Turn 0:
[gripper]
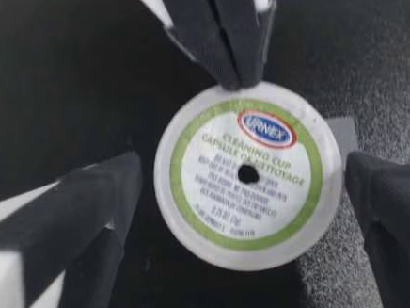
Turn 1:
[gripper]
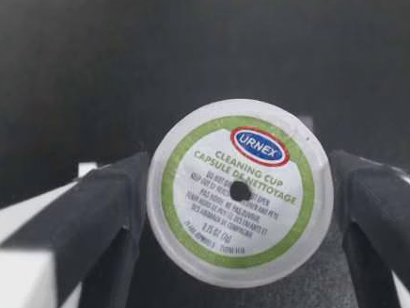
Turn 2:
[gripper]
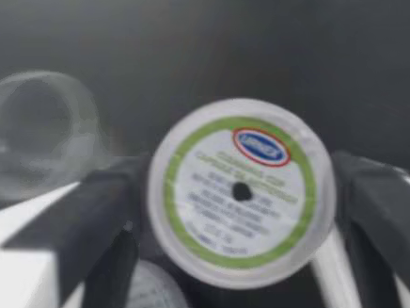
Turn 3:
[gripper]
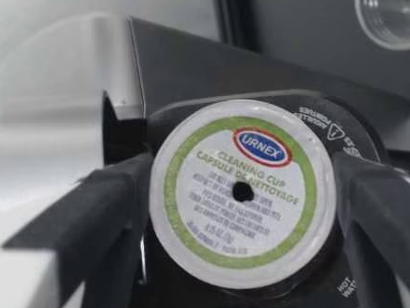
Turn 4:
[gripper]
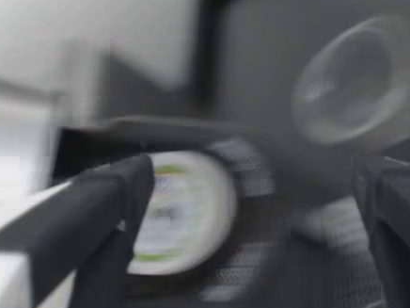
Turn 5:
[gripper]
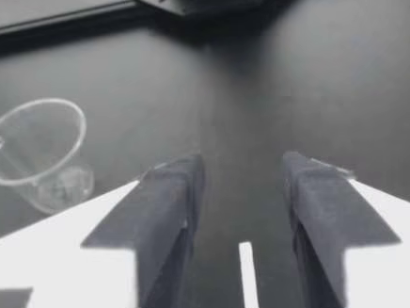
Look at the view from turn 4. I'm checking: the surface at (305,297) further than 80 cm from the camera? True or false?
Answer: False
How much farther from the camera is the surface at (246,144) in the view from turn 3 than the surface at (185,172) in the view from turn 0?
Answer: 2.5 cm
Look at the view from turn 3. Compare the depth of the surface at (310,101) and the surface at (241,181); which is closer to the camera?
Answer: The surface at (241,181)
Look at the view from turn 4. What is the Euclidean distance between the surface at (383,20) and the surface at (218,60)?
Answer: Approximately 21.2 cm
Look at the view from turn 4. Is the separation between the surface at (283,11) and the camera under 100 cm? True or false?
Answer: True
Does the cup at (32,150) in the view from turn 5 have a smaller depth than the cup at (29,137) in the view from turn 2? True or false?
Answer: False
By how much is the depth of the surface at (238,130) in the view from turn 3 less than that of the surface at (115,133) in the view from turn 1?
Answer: 11.5 cm
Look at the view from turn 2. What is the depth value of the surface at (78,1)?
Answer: Approximately 52.1 cm
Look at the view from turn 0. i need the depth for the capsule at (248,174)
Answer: Approximately 16.2 cm
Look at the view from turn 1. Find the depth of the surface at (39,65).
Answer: Approximately 32.0 cm
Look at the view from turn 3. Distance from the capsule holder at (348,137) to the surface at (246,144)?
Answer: Approximately 4.3 cm
